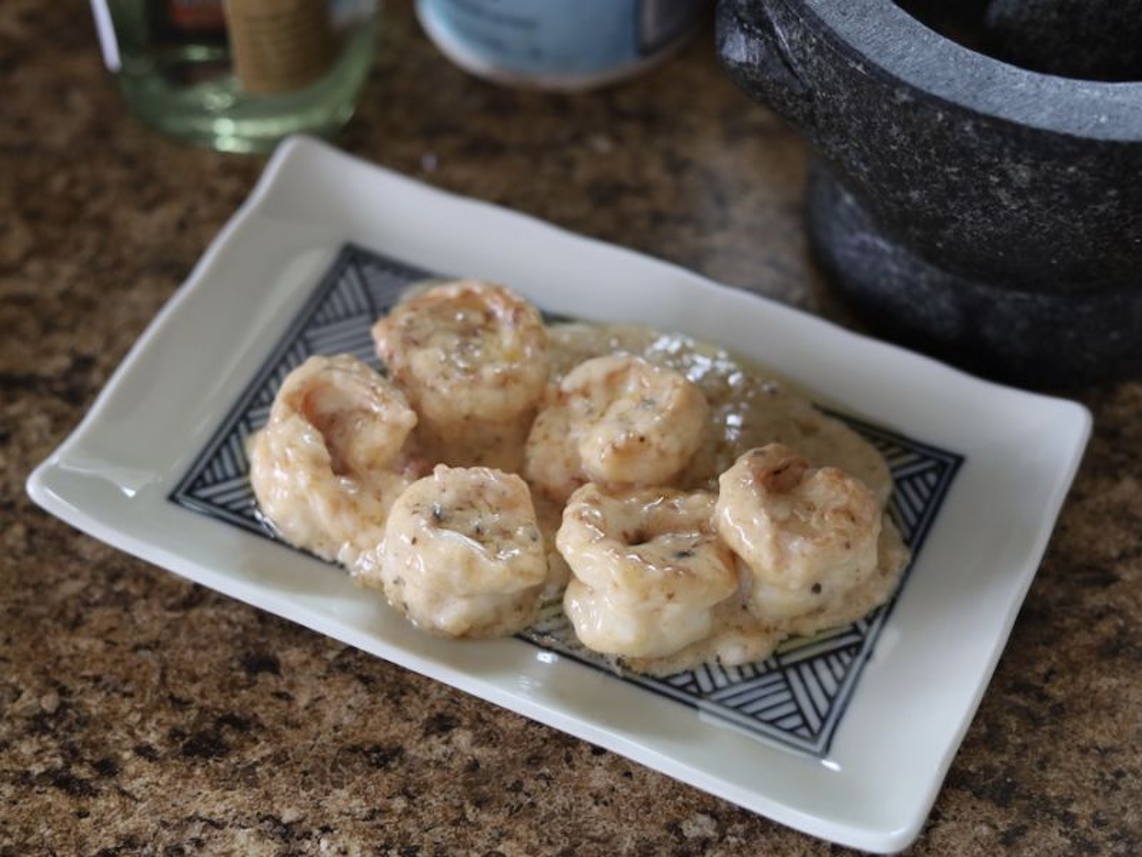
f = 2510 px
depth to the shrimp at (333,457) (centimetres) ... 55
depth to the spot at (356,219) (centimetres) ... 61
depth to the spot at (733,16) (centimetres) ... 54
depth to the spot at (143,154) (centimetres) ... 65
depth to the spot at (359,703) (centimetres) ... 54
